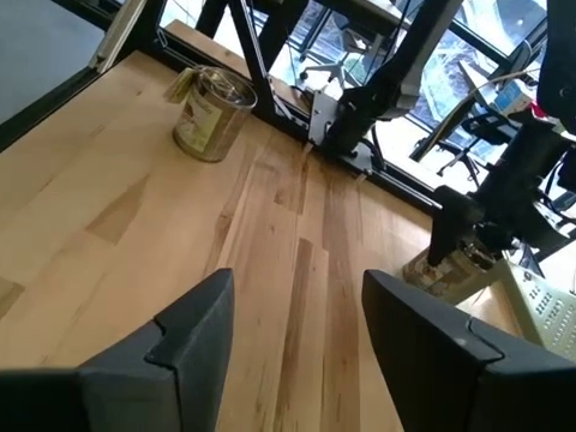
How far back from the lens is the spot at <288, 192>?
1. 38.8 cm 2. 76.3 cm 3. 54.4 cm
3.

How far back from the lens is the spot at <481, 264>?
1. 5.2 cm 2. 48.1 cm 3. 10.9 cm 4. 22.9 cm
2.

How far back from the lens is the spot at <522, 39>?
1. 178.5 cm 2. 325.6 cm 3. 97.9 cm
2.

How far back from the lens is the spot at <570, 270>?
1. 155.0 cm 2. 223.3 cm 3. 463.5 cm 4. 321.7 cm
4.

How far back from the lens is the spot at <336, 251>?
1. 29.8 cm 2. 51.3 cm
2.

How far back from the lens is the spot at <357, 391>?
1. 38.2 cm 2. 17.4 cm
1.

